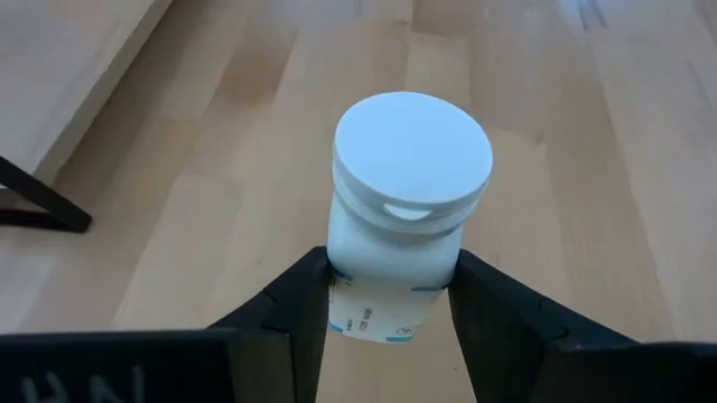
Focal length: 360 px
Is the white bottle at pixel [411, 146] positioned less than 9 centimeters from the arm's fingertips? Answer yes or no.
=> yes
